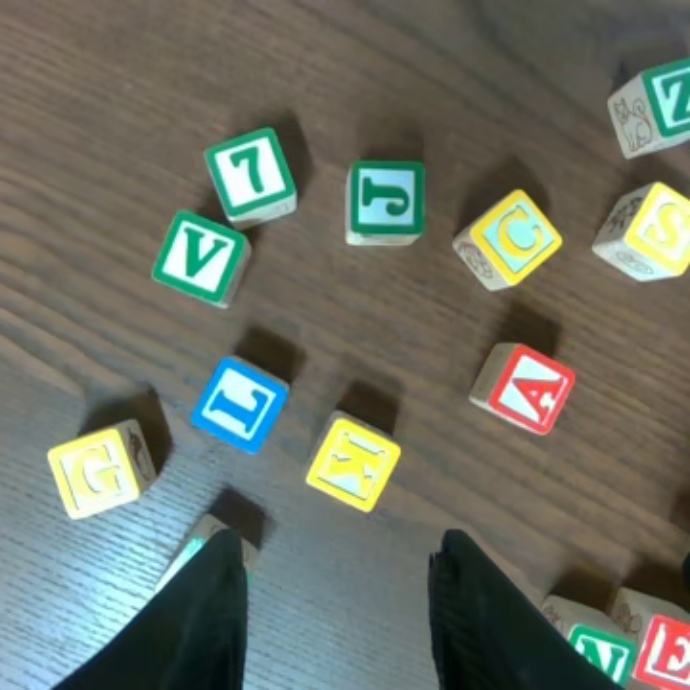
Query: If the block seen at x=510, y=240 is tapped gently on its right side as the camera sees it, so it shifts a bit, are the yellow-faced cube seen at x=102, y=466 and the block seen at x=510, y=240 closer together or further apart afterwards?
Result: closer together
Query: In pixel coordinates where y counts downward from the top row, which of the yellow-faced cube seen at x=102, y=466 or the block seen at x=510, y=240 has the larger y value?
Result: the yellow-faced cube
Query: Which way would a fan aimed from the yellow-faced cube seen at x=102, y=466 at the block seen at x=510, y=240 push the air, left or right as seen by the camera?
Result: right
